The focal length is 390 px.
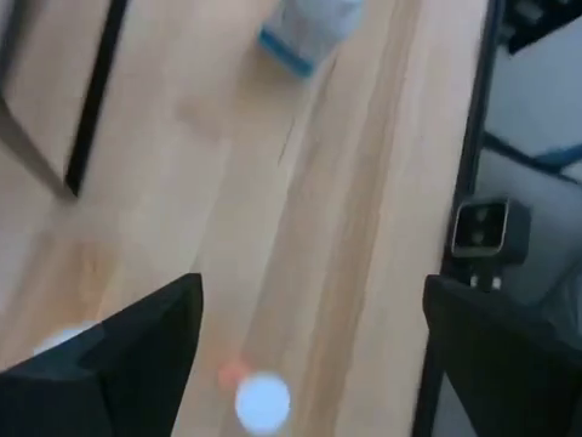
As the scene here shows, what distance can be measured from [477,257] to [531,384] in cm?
23.5

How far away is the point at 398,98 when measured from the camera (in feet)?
1.05

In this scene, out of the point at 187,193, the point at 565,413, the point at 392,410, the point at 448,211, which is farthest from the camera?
the point at 448,211

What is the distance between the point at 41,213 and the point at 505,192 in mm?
591

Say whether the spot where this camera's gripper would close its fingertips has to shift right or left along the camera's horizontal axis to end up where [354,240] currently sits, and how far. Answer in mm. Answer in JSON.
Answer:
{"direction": "right", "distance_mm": 39}

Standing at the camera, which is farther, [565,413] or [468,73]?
[468,73]

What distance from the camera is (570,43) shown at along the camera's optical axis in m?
1.51

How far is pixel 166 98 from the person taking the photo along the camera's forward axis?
24.6cm

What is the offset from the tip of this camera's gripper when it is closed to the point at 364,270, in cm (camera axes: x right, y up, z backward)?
(4.6, -1.7, -17.8)

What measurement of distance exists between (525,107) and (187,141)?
4.783ft

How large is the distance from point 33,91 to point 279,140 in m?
0.15

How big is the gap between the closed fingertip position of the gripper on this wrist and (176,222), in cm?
15.2

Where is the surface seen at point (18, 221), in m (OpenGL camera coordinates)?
(-0.147, -0.002, -0.206)

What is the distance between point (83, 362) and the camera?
0.195ft

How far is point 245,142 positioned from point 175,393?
0.20 m

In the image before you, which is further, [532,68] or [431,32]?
[532,68]

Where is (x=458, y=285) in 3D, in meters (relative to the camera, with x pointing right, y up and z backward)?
(0.041, -0.016, -0.096)

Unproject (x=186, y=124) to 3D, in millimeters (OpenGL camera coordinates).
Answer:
(-67, 60, -249)

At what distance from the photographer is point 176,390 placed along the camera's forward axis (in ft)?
0.28

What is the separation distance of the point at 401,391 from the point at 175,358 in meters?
0.25

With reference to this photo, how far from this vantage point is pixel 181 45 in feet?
0.84

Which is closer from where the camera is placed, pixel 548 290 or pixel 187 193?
pixel 187 193

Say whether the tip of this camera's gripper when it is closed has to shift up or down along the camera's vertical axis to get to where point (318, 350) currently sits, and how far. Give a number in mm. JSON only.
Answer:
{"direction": "down", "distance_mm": 69}

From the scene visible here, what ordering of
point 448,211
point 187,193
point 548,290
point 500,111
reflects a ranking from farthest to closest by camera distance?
point 500,111
point 548,290
point 448,211
point 187,193

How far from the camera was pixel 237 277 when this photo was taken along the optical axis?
0.820 ft

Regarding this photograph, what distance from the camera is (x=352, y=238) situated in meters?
0.29

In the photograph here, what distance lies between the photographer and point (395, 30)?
1.081ft
